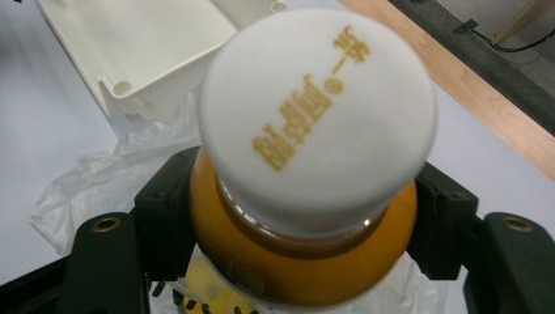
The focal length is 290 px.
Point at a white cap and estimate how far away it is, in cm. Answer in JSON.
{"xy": [317, 111], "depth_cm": 4.8}
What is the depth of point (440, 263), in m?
0.076
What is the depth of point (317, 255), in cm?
6.5
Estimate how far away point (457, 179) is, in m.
0.302
